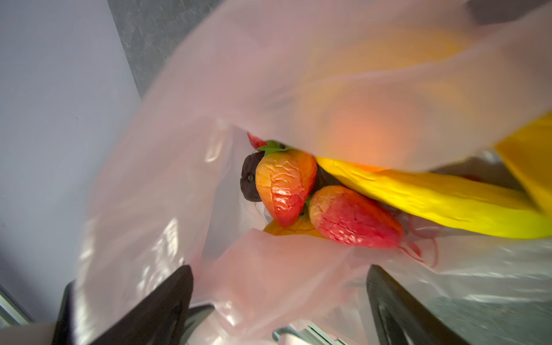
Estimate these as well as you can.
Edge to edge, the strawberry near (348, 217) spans 4 centimetres.
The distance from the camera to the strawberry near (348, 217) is 14 centimetres.
